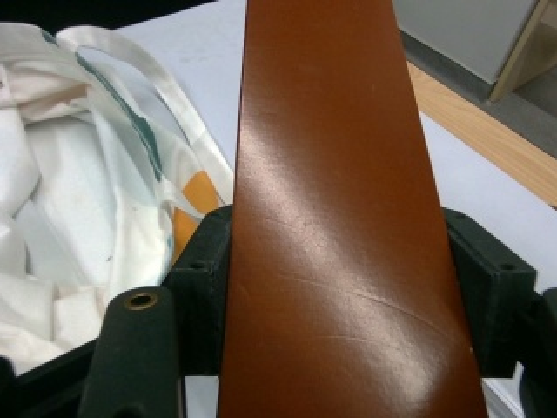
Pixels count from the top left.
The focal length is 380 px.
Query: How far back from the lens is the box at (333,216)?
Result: 0.086 m
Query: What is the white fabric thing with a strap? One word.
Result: Bag
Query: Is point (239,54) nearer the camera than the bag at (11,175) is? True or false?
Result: false
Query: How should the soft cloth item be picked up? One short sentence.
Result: Pinch it by its strap or a fold of fabric and lift gently.
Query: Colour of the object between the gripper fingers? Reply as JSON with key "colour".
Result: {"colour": "brown"}
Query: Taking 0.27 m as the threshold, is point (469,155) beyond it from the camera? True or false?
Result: true
